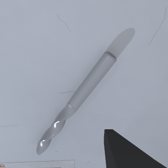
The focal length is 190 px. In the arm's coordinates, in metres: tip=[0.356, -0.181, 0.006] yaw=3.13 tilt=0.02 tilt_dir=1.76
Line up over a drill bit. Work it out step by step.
Drill bit: at (79, 97)
Where the gripper would land: (44, 84)
Gap right in the image ≈ 0.025 m
Gap up in the image ≈ -0.006 m
Image right, in the arm's axes = (cos(yaw), sin(yaw)) = (cos(3.13), sin(3.13)) = (-1.000, 0.012)
Image up, in the arm's axes = (-sin(yaw), cos(yaw)) = (-0.012, -1.000)
Move = gap right * image right + gap up * image up = 0.025 * (-1.000, 0.012) + (-0.006) * (-0.012, -1.000) = (-0.025, 0.006) m
Target = tip + move = (0.356, -0.181) + (-0.025, 0.006) = (0.331, -0.175) m
Length of the move = sqrt((-0.025)^2 + 0.006^2) = 0.026 m
Lined up before moving (within 0.02 m)? 0.026 >= 0.02, so no
